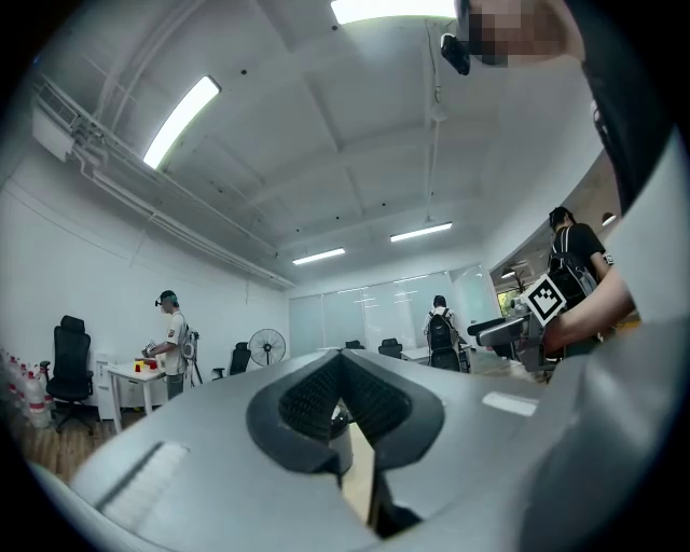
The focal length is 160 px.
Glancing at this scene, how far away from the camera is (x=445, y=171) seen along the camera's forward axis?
8.837 ft

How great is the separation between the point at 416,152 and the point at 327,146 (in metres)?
1.60

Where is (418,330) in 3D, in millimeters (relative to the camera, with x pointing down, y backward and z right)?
(1394, -3651, 1907)

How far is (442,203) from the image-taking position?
3.23 metres

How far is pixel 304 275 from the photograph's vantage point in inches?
203.14

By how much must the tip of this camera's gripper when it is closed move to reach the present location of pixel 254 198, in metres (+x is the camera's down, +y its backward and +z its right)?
(-1.531, -2.696, -1.702)

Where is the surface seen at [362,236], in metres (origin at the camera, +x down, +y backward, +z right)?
(-1.052, -4.474, 0.605)

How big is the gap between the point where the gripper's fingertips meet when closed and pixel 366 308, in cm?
426.6

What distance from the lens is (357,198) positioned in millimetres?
3288

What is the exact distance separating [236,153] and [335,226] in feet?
8.49

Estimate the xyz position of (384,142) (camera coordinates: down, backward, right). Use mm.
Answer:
(-2103, -2136, 690)

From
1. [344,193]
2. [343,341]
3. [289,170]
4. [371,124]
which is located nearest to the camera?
[371,124]

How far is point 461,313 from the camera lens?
11.408 feet

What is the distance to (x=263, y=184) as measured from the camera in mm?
2729

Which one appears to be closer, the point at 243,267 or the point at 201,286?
the point at 201,286

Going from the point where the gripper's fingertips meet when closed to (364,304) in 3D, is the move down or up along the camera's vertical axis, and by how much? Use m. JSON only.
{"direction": "down", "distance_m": 0.771}

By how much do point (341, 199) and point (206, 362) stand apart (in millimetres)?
4318

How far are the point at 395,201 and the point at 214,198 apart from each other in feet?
13.17

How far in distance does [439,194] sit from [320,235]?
3.07 m

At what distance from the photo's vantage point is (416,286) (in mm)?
3994

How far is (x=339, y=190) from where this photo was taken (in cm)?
313.7

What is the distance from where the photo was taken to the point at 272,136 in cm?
193.2

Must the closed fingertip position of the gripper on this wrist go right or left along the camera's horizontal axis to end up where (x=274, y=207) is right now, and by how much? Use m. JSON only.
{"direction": "left", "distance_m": 1.507}

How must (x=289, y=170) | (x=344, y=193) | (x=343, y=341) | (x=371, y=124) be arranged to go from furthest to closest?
(x=343, y=341) → (x=344, y=193) → (x=289, y=170) → (x=371, y=124)

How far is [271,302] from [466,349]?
4708 mm

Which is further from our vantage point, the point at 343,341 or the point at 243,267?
the point at 343,341

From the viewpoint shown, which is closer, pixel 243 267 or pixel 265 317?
pixel 243 267
